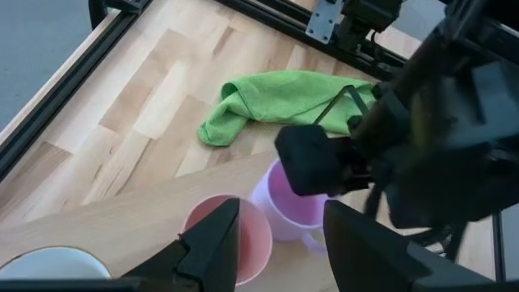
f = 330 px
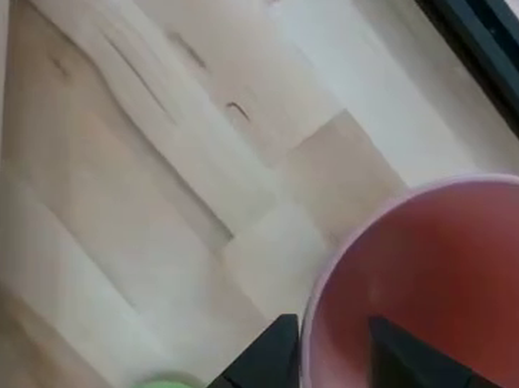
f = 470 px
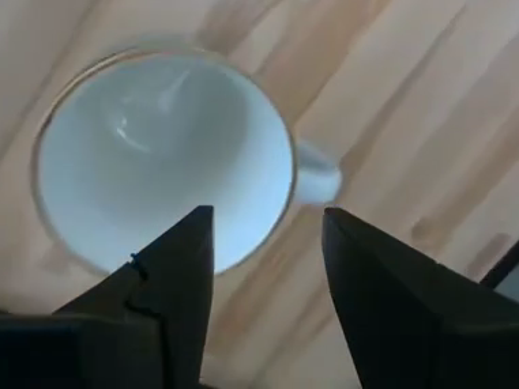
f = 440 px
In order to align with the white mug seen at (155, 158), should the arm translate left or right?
left
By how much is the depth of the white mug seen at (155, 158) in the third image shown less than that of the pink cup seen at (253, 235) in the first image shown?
8.3 centimetres
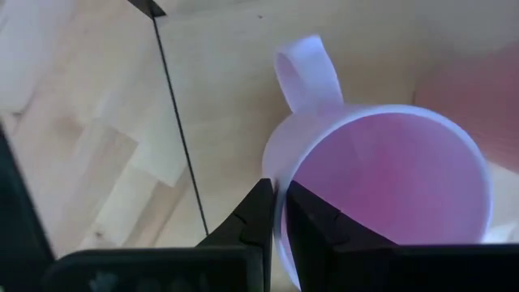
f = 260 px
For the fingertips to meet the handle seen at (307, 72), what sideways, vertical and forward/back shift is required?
right: 1.3 centimetres; up: 4.4 centimetres; forward: 3.6 centimetres
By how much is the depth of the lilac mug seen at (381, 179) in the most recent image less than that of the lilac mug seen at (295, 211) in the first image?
21.8 centimetres
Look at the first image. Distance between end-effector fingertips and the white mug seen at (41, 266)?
21.5 centimetres
